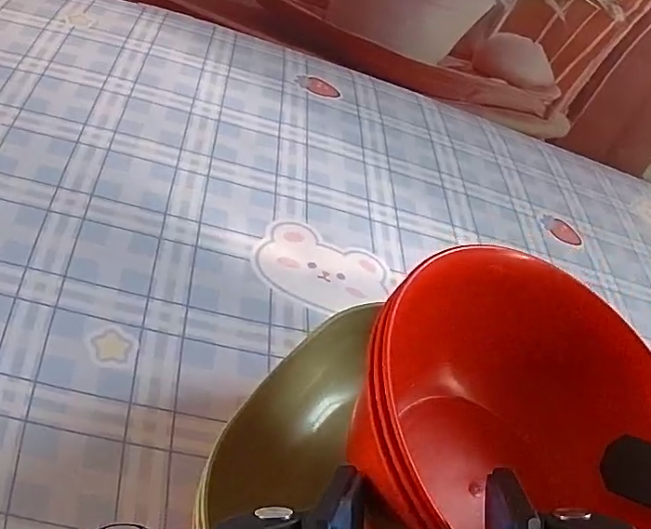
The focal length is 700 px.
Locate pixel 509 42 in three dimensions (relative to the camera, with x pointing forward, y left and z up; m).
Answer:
(0.581, -0.157, 0.199)

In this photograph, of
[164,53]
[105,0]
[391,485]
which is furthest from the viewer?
[105,0]

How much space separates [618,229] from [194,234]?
309mm

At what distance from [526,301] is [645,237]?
327mm

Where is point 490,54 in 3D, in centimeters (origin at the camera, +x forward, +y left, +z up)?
(58.9, -14.2, 18.9)

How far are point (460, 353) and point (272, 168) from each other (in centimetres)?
19.1

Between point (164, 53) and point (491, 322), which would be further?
point (164, 53)

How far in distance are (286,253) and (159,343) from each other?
0.274ft

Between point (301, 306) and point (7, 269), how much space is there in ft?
0.408

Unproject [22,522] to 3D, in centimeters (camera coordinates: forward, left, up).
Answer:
(18.9, 9.5, -7.6)

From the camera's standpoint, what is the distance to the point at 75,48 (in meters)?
0.374

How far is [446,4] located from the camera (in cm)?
54.8

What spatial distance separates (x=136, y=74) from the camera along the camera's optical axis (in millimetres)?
375

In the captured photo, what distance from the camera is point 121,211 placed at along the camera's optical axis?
0.974ft

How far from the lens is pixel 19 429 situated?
209mm

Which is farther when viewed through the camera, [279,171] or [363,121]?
[363,121]

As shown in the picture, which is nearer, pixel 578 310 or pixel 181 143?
pixel 578 310

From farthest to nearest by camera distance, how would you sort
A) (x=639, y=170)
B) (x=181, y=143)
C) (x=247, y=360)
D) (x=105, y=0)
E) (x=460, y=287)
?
(x=639, y=170) > (x=105, y=0) > (x=181, y=143) > (x=247, y=360) > (x=460, y=287)

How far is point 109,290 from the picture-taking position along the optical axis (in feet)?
0.868

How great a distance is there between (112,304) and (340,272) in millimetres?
108

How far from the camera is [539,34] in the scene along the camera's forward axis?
578 millimetres

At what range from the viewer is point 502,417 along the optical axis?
0.203 m

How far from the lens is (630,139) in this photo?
26.32 inches
